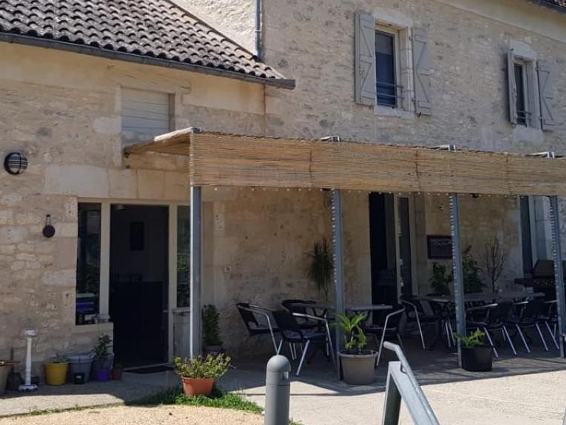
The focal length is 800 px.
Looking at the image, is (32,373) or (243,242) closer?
(32,373)

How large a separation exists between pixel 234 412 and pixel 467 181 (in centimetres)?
465

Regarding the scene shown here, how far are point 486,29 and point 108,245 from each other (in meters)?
8.57

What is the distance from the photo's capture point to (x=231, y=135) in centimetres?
834

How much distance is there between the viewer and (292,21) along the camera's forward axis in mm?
11351

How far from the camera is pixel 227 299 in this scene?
10.4 meters

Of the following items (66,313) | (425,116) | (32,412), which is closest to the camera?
(32,412)

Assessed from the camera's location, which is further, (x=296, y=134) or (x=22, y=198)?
(x=296, y=134)

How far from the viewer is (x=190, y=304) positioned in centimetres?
883

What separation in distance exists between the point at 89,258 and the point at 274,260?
266cm

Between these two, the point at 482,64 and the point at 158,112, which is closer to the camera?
the point at 158,112

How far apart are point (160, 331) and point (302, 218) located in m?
2.49

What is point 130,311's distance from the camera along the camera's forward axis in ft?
34.9

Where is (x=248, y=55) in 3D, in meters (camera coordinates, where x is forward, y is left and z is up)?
(10.94, 0.47, 2.17)

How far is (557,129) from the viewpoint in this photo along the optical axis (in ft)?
52.3

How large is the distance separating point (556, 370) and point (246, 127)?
491cm

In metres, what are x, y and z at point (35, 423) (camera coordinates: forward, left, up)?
(6.94, 2.09, -1.77)

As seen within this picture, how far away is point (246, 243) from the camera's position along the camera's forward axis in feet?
34.8

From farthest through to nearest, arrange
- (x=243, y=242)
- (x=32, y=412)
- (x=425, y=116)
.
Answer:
(x=425, y=116)
(x=243, y=242)
(x=32, y=412)

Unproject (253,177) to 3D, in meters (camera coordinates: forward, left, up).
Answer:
(8.37, 0.31, 0.37)

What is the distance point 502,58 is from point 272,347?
7.49 metres

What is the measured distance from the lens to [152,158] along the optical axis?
31.7 feet

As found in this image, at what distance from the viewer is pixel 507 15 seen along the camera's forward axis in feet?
49.1
